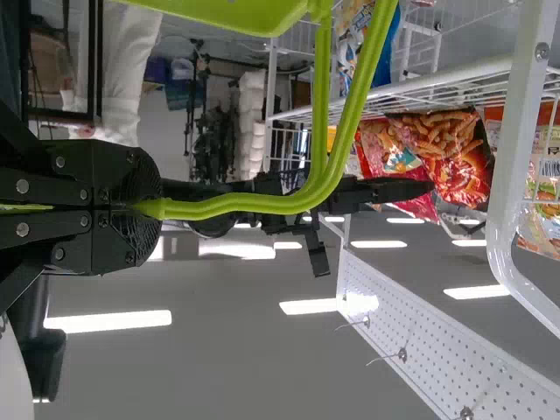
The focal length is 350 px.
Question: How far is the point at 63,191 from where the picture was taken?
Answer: ~0.129 m.

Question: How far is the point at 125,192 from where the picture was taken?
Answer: ~0.164 m.

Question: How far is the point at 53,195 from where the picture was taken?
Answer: ~0.125 m.

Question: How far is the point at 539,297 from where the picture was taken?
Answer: ~0.271 m.

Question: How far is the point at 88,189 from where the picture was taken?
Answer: ~0.142 m.

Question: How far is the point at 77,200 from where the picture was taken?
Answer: ~0.137 m.

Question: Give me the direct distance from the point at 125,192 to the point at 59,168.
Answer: ~0.035 m.

